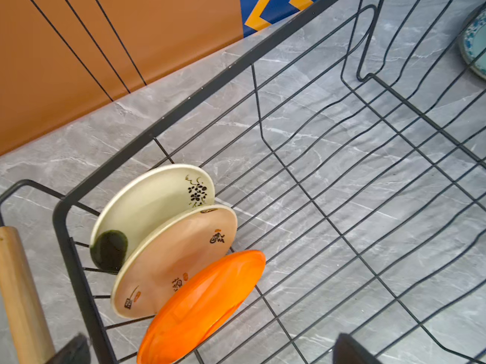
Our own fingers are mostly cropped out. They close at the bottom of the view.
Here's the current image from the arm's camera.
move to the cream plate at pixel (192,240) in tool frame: 0.019 m to the left, 0.073 m down and 0.178 m forward.
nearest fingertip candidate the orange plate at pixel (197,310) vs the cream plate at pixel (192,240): The orange plate.
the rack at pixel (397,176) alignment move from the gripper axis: 0.240 m to the right and 0.024 m down.
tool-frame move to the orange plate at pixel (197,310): 0.011 m to the left, 0.096 m down and 0.105 m forward.
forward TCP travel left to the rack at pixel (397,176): 0.238 m.
